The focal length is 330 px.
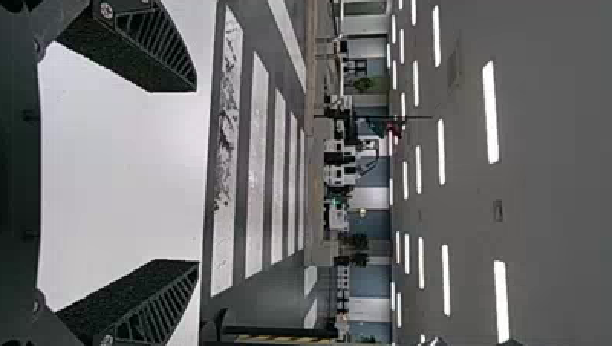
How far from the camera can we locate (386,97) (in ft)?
39.67

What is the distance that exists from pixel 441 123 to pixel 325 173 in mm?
3828

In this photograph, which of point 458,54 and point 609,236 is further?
point 458,54

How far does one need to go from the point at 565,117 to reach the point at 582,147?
327mm

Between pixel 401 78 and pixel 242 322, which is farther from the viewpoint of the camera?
pixel 401 78

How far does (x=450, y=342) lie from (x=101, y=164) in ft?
21.73

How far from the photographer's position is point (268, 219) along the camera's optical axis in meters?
3.91

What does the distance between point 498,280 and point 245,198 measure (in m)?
3.00

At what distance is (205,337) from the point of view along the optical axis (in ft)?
7.21

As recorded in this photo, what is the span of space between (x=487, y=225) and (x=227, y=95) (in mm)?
3514

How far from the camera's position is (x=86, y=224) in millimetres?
357

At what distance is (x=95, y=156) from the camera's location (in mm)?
371

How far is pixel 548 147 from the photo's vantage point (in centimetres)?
281.1

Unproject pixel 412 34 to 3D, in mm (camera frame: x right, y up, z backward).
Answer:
(2840, 3703, -8752)

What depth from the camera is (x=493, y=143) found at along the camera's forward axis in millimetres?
3916

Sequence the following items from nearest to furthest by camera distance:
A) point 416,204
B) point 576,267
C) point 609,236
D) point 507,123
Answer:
point 609,236 < point 576,267 < point 507,123 < point 416,204

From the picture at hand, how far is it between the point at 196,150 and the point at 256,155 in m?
2.90

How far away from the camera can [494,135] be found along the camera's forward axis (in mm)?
3898

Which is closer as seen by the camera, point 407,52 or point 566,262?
point 566,262

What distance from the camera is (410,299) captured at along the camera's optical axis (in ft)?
31.37

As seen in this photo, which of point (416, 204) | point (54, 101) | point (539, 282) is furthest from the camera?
point (416, 204)

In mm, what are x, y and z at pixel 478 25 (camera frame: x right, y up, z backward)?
(2387, 2052, -4497)

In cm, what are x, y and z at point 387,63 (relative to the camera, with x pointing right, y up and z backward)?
(304.0, 406.5, -1222.0)
